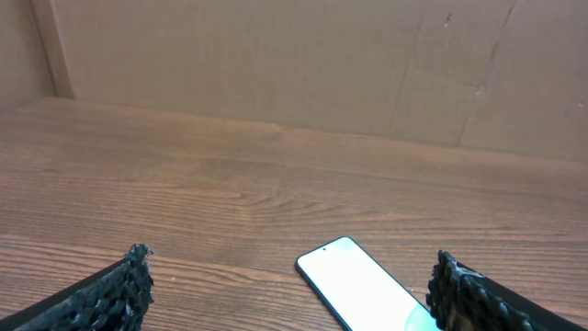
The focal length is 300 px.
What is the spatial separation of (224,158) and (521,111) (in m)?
0.57

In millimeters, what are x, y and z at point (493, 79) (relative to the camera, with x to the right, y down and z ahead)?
(372, -162, 553)

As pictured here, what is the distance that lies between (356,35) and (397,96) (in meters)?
0.14

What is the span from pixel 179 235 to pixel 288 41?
1.285ft

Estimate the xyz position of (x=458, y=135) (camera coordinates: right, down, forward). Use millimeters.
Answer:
(337, -63, 610)

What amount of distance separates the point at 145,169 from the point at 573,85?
760mm

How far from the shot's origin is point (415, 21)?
20.32 inches

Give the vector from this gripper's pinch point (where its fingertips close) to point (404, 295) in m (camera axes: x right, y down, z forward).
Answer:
(0.105, 0.089, 0.186)

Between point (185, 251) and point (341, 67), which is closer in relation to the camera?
point (185, 251)

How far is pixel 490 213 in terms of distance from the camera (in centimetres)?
41.9

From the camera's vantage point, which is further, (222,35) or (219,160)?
(222,35)

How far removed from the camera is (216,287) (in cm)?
27.6

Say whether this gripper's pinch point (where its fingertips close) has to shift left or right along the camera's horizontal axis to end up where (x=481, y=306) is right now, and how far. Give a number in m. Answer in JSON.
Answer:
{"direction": "right", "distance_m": 0.047}

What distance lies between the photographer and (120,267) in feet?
0.27

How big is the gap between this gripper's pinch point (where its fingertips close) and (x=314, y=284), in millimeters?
205

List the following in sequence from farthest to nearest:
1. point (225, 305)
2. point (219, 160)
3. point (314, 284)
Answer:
point (219, 160), point (314, 284), point (225, 305)

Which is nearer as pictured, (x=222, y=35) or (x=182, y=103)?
(x=222, y=35)

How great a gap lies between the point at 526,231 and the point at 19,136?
0.77 metres

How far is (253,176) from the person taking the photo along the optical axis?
443mm

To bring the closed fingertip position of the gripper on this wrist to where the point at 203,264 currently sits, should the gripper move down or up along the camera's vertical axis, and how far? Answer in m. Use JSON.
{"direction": "down", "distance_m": 0.064}

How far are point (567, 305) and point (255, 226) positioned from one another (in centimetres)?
33.1

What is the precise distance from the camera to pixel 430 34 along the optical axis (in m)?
0.52

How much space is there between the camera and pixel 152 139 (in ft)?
1.68

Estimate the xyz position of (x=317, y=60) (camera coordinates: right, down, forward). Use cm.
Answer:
(4.2, -19.8, 55.8)

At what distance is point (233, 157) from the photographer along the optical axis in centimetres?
48.3

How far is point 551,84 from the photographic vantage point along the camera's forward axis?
0.55m

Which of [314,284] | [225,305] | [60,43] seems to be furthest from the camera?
[60,43]
